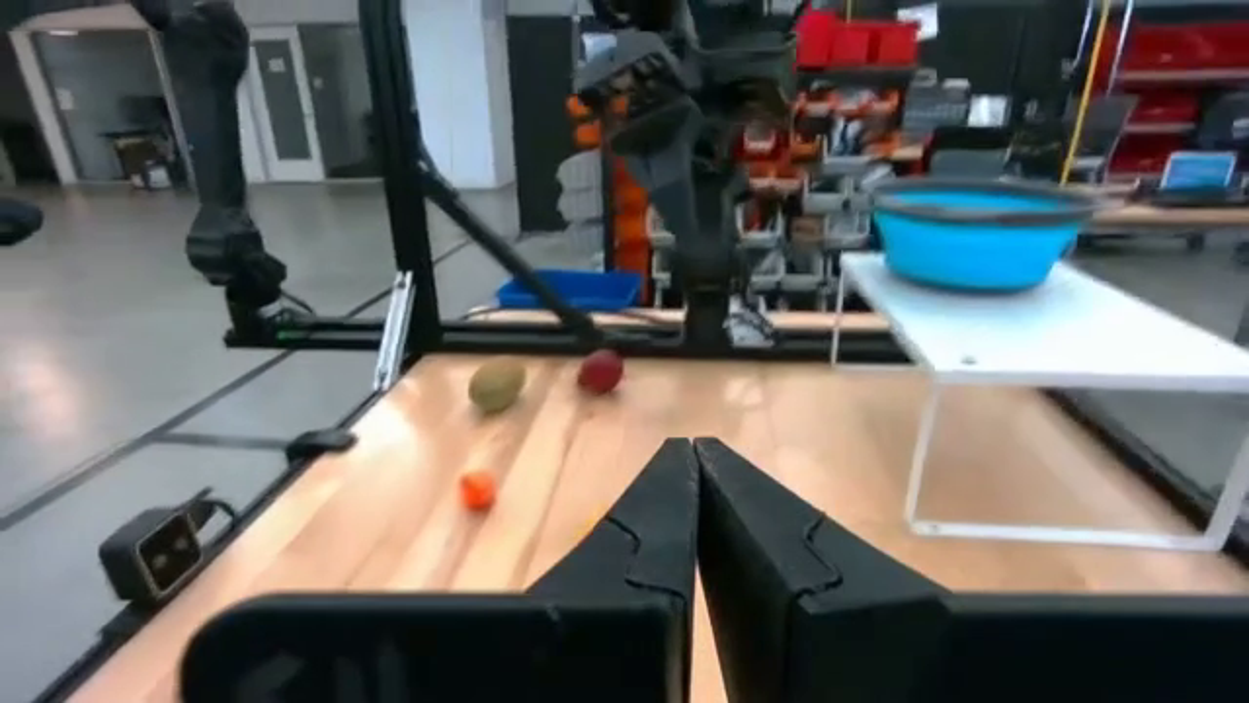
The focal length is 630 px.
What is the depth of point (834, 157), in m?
2.153
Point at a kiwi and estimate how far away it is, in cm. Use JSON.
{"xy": [496, 383], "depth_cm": 65.2}
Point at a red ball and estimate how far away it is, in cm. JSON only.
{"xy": [600, 373], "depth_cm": 68.1}
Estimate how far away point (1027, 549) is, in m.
0.449
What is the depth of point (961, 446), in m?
0.578
